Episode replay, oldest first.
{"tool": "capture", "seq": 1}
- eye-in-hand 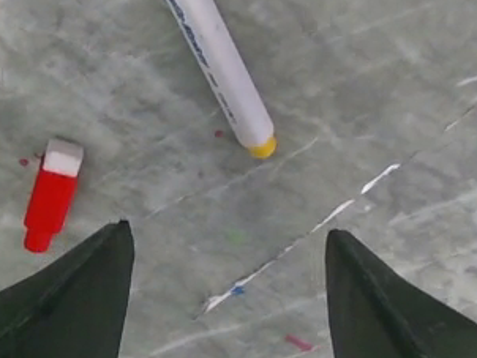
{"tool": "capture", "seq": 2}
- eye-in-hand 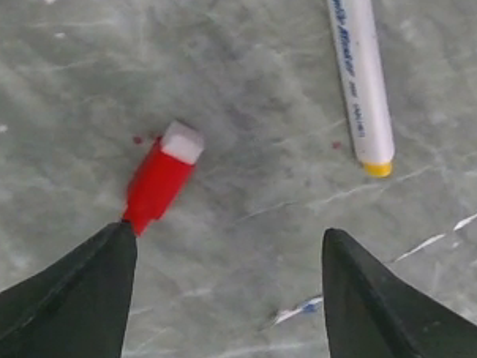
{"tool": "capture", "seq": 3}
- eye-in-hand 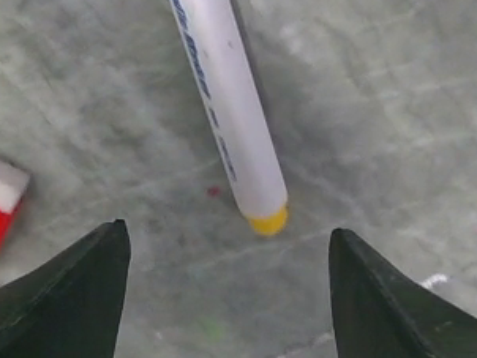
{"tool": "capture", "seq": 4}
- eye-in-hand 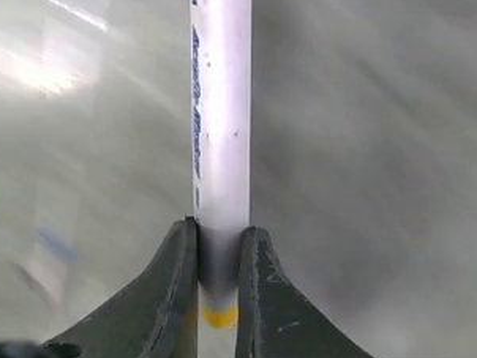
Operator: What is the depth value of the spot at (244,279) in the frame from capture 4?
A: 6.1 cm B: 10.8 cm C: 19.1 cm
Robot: B
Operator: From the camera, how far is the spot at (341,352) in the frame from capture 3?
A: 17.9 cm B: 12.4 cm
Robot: B
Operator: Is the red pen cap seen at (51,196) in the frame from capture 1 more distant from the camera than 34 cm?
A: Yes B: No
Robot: B
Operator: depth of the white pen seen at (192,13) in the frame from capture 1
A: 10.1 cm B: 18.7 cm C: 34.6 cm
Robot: B
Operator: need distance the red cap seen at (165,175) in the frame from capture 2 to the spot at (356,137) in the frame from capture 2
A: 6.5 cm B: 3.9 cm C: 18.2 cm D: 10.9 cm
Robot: A
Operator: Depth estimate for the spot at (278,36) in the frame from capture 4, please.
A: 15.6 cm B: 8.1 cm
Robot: A
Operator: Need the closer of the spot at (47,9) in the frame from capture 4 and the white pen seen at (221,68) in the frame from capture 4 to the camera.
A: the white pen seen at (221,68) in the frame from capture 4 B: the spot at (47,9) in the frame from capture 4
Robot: A
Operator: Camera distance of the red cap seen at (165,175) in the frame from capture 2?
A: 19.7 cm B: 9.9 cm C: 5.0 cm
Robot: A
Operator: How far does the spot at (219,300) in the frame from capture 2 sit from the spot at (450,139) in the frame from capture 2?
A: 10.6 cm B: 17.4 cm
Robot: A
